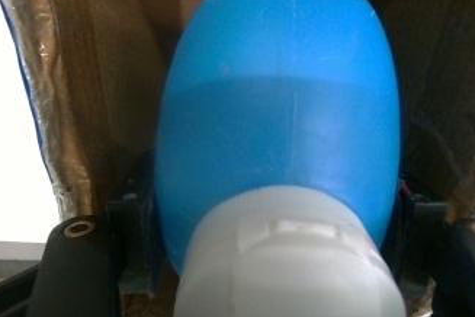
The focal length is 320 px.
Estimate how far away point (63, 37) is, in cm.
7.8
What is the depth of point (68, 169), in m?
0.084
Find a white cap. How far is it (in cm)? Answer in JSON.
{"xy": [283, 262], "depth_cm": 5.2}
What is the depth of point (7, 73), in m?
0.235
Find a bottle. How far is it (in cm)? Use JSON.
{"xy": [278, 157], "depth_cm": 6.6}
